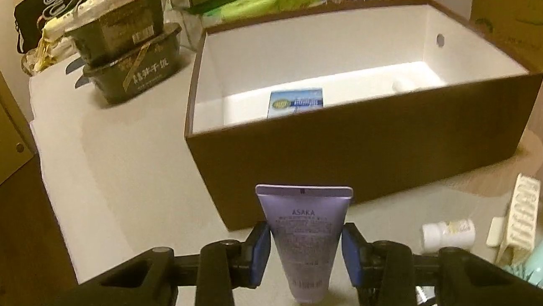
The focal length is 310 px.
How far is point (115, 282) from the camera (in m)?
0.072
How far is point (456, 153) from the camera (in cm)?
28.8
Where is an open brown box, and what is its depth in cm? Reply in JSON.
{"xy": [357, 143], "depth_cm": 24.5}
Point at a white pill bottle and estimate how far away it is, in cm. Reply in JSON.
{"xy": [449, 233], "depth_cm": 23.9}
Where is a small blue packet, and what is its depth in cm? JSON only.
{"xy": [296, 102], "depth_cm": 36.4}
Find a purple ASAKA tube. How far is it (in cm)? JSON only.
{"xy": [305, 235], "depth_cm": 14.7}
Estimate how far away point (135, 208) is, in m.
0.318
